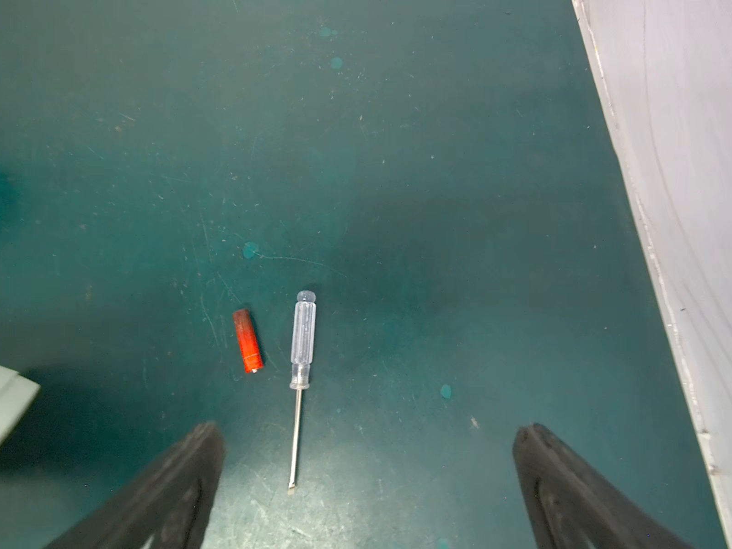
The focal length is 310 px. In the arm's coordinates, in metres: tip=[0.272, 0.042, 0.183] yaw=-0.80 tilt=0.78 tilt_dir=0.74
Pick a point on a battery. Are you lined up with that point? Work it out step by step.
Battery: at (248, 342)
Spot straight below the gripper: (358, 403)
Gap right in the picture ≈ -0.097 m
Gap up in the picture ≈ 0.045 m
Picture right, in the arm's axes = (cos(yaw), sin(yaw)) = (cos(-0.80), sin(-0.80)) = (0.697, -0.717)
Picture up, in the arm's axes = (-sin(yaw), cos(yaw)) = (0.717, 0.697)
Move = gap right × picture right + gap up × picture up = -0.097 × (0.697, -0.717) + 0.045 × (0.717, 0.697) = (-0.035, 0.101) m
New position = tip + move = (0.272, 0.042) + (-0.035, 0.101) = (0.237, 0.143) m
Length of the move = √((-0.035)² + 0.101²) = 0.107 m
Lined up (within 0.02 m)? 0.107 ≥ 0.02, so no
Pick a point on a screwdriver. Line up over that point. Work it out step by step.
Screwdriver: at (303, 342)
Spot straight below the gripper: (358, 403)
Gap right in the picture ≈ -0.049 m
Gap up in the picture ≈ 0.046 m
Picture right, in the arm's axes = (cos(yaw), sin(yaw)) = (cos(-0.80), sin(-0.80)) = (0.697, -0.717)
Picture up, in the arm's axes = (-sin(yaw), cos(yaw)) = (0.717, 0.697)
Move = gap right × picture right + gap up × picture up = -0.049 × (0.697, -0.717) + 0.046 × (0.717, 0.697) = (-0.001, 0.067) m
New position = tip + move = (0.272, 0.042) + (-0.001, 0.067) = (0.271, 0.109) m
Length of the move = √((-0.001)² + 0.067²) = 0.067 m
Lined up already (within 0.02 m)? 0.067 ≥ 0.02, so no
